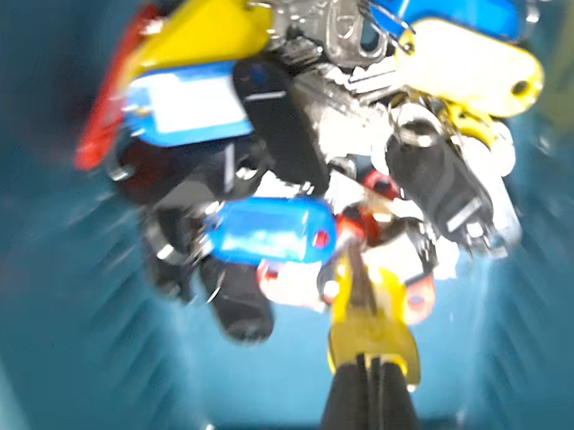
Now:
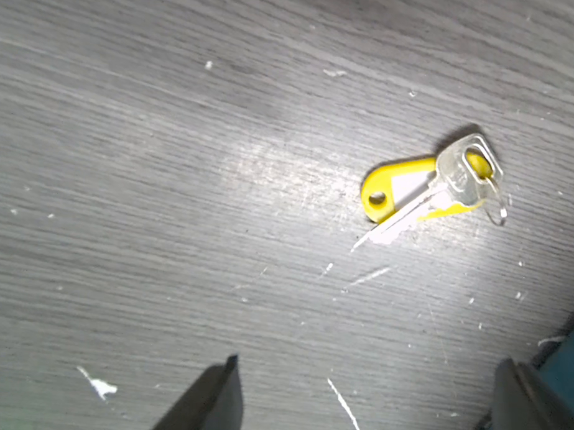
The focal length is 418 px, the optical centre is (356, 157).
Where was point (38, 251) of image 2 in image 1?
out of view
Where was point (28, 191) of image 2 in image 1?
out of view
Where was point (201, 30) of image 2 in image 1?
out of view
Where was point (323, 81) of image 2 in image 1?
out of view
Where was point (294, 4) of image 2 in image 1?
out of view
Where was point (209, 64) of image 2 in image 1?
out of view
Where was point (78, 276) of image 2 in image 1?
out of view
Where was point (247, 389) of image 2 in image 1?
out of view
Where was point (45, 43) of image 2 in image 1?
out of view
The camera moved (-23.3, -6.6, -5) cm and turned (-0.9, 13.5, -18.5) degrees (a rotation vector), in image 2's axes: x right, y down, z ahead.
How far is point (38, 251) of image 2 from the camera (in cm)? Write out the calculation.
Match in image 1: out of view, so can't triangulate
Estimated depth: about 14.7 cm
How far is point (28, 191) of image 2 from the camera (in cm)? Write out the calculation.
Match in image 1: out of view, so can't triangulate
Estimated depth: about 13.7 cm
